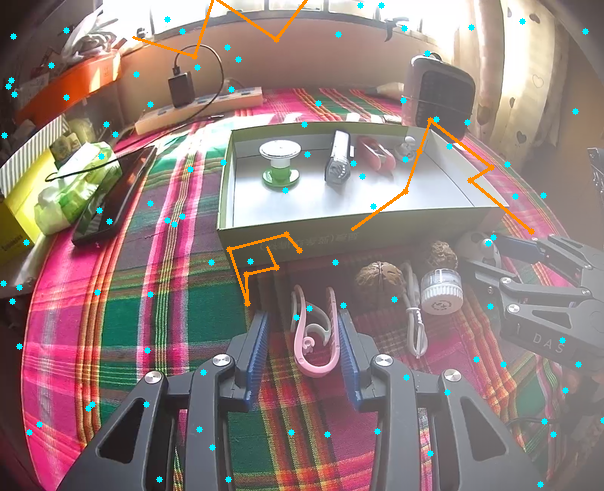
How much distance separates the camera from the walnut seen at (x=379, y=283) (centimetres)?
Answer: ~11.1cm
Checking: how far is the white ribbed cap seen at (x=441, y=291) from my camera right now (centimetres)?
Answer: ~11.0cm
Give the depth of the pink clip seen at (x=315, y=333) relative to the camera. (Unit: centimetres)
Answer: ~12.2cm
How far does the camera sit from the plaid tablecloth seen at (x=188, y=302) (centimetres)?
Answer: ~13.1cm
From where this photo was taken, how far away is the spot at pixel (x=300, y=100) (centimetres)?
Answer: ~37.4cm
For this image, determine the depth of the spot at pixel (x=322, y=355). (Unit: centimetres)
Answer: ~11.4cm
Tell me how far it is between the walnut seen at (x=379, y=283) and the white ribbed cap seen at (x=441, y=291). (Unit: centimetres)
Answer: ~3.9cm
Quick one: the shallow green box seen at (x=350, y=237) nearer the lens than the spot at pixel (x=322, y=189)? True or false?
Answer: True
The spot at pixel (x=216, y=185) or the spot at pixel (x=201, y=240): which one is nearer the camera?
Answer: The spot at pixel (x=201, y=240)
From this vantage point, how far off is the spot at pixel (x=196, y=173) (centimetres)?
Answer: ~21.2cm
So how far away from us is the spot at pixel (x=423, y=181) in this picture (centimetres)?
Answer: ~20.9cm
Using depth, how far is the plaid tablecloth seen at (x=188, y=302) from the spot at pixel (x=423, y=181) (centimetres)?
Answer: ~23.7cm
